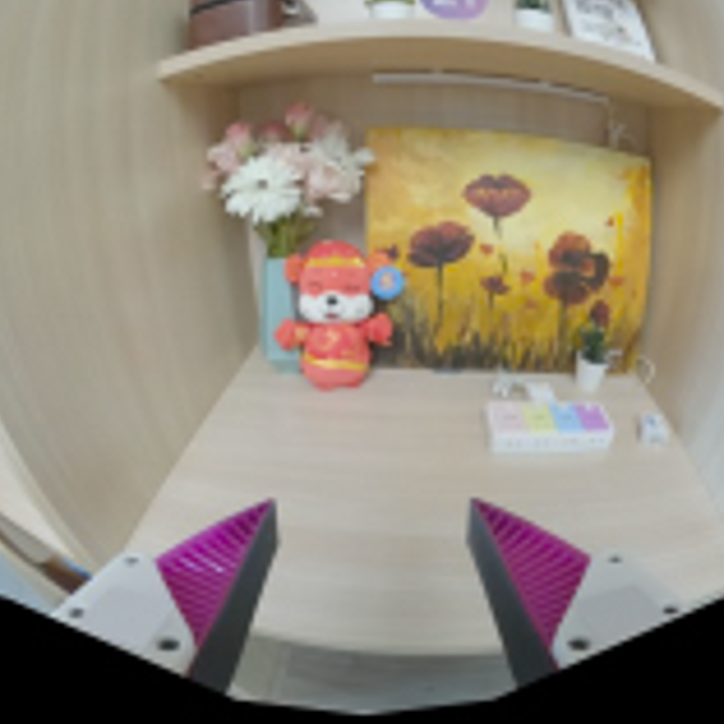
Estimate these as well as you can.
Which lies at the greater depth: the surface at (445, 666) or the surface at (89, 186)? The surface at (445, 666).
Say how far the surface at (504, 468) is from the surface at (315, 555). (Unit: millimetres) About 259 mm.
Are the camera and the surface at (574, 597) separated by more than 35 mm? (Y/N) Y.
What distance separates the surface at (315, 555) from the camera? (Unit: millimetres) About 392 mm.
Estimate depth: the surface at (168, 103). (Unit: millimetres) About 405 mm.
